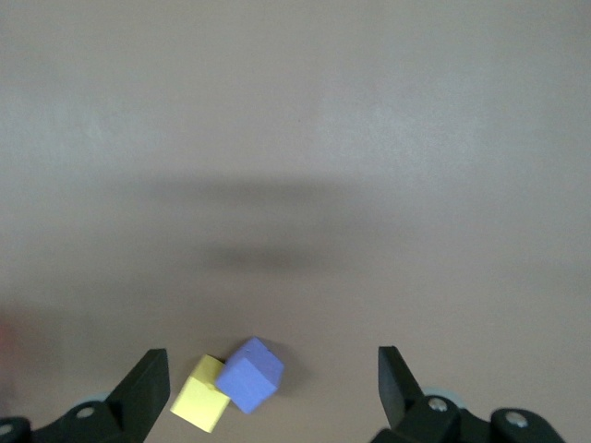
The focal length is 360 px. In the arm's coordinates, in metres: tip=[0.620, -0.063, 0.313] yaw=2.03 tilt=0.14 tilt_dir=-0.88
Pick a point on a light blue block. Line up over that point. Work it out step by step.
Light blue block: pixel (249, 378)
Going straight down, the gripper lands at: (320, 233)
Offset right in the picture: about -0.086 m
Offset up in the picture: about -0.182 m
Picture right, in the arm's axes = (cos(yaw), sin(yaw)) = (cos(2.03), sin(2.03)) = (-0.443, 0.896)
Picture up, in the arm's axes = (-sin(yaw), cos(yaw)) = (-0.896, -0.443)
Move = offset right * picture right + offset up * picture up = -0.086 * (-0.443, 0.896) + (-0.182) * (-0.896, -0.443) = (0.201, 0.004) m
Target = tip + move = (0.620, -0.063) + (0.201, 0.004) = (0.821, -0.059) m
Distance to move = sqrt(0.201^2 + 0.004^2) = 0.201 m
Lined up to begin with (within 0.02 m)? 0.201 >= 0.02, so no
